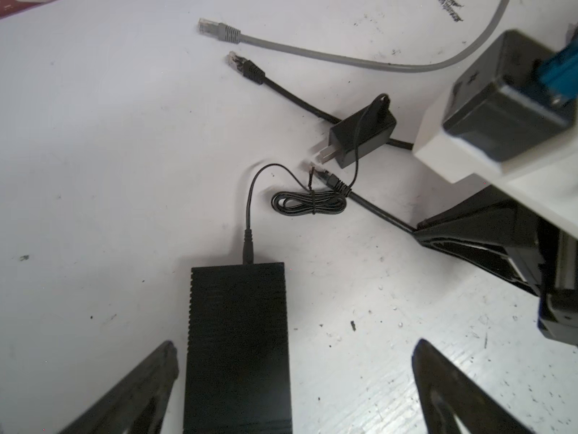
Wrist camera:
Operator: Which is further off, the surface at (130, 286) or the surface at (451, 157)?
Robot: the surface at (130, 286)
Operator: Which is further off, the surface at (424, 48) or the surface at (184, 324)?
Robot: the surface at (424, 48)
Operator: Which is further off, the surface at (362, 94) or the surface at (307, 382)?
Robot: the surface at (362, 94)
